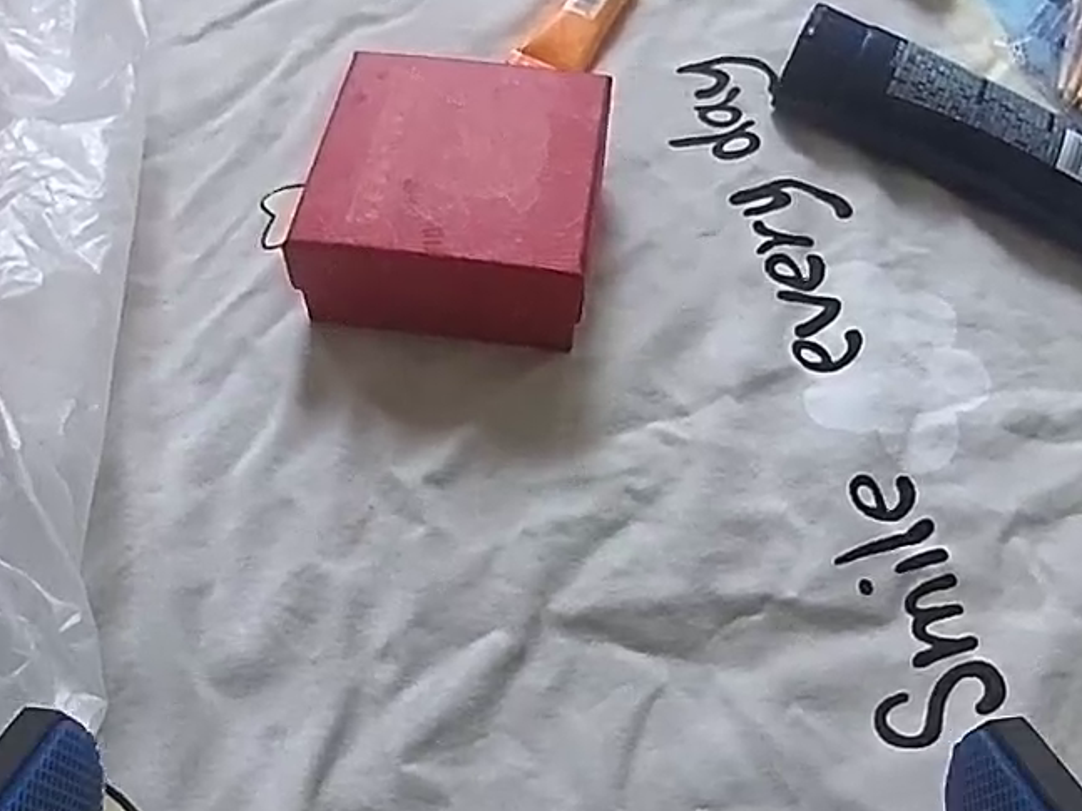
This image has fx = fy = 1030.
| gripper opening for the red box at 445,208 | 69 millimeters. |
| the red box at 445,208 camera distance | 232 millimeters. |
